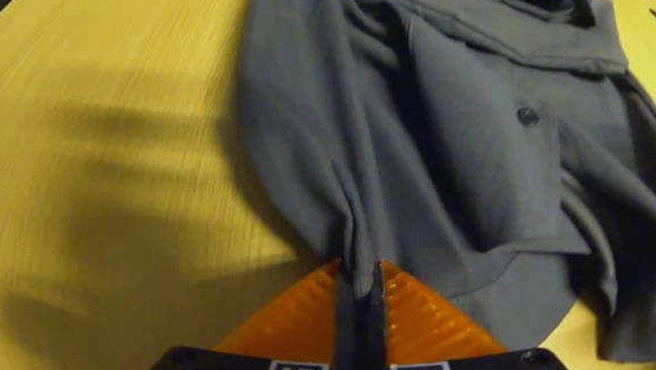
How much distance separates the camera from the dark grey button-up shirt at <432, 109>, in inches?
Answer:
7.3 inches
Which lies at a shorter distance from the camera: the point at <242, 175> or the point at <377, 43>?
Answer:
the point at <242, 175>
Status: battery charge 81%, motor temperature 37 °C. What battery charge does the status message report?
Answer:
81%
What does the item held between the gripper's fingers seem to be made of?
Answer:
It seems to be made of woven fabric.
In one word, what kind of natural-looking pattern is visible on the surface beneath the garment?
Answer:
Woodgrain
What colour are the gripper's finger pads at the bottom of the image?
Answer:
The gripper's finger pads are orange.
